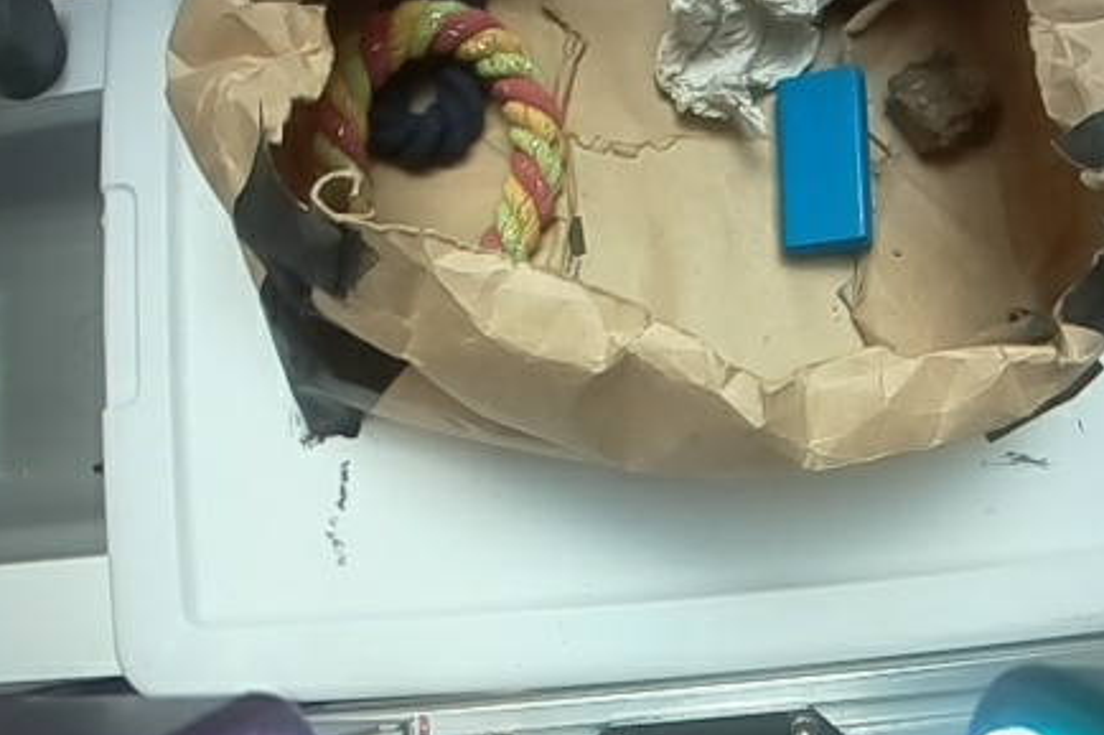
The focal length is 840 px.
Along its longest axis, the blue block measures 6.4 centimeters.
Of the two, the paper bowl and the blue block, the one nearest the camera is the paper bowl.
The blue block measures 3.1 centimeters across.
